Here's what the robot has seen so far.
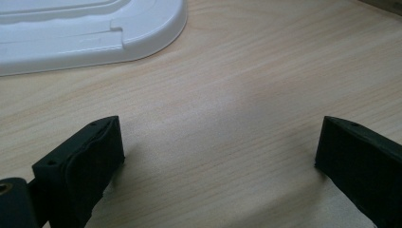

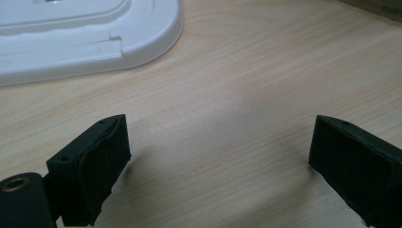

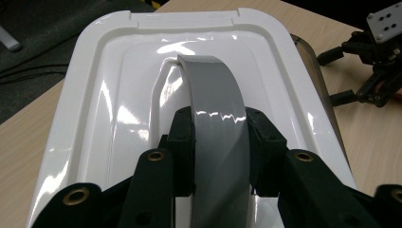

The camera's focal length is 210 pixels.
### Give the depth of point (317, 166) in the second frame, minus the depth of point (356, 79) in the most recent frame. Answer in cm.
-28.9 centimeters

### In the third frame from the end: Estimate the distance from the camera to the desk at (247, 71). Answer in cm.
Roughly 12.4 centimeters

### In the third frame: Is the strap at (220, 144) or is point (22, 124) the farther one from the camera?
Point (22, 124)

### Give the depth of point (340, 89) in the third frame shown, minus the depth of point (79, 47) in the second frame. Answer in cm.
23.5 centimeters

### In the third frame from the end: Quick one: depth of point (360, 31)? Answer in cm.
Roughly 13.7 centimeters

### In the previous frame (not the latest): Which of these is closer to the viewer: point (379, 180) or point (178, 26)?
Point (379, 180)

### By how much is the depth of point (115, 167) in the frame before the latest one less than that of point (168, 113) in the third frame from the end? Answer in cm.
3.4 centimeters

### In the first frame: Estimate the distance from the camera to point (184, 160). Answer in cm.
Roughly 10.2 centimeters

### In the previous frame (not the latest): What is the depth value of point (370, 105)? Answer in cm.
Roughly 11.6 centimeters

